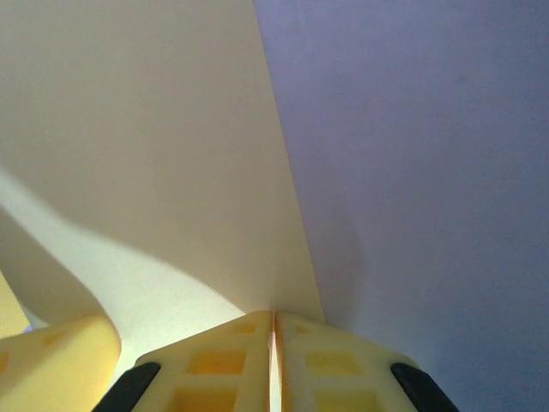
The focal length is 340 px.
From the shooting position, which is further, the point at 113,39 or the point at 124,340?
the point at 124,340

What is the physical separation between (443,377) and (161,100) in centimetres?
8.7

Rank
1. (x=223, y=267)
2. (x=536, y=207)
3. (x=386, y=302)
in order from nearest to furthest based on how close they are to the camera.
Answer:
1. (x=536, y=207)
2. (x=386, y=302)
3. (x=223, y=267)

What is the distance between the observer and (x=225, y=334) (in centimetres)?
7.6

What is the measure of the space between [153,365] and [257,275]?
0.03 meters

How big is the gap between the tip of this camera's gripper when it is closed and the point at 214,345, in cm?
2.6

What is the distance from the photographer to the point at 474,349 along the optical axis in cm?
6.1

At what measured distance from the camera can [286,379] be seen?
60 millimetres

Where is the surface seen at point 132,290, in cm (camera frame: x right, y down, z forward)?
(-4.3, 2.6, 10.2)

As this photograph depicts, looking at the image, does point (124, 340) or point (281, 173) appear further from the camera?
point (124, 340)

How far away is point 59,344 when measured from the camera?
8.7 centimetres

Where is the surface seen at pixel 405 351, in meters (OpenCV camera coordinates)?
(0.028, 0.031, 0.071)

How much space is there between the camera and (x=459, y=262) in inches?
2.22

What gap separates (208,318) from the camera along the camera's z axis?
0.323 feet

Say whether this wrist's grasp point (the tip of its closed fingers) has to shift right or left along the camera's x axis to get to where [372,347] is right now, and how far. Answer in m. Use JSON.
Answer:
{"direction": "right", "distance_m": 0.020}

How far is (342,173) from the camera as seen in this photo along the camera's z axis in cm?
6.3

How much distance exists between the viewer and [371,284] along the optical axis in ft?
0.23

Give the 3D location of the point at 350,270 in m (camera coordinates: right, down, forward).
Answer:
(0.016, 0.014, 0.072)

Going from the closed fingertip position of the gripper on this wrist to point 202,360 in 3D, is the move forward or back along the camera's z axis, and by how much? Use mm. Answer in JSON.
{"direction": "back", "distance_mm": 25}

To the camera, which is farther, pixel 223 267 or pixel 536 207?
pixel 223 267

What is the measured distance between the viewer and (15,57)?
90 millimetres

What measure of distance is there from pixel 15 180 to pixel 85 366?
0.06 meters

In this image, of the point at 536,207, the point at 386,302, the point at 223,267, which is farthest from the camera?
the point at 223,267

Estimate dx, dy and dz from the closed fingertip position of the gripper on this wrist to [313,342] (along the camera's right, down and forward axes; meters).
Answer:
(0.007, -0.004, -0.021)

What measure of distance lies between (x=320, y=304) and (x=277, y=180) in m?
0.03

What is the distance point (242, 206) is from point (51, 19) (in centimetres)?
6.8

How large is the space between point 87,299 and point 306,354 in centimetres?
7.9
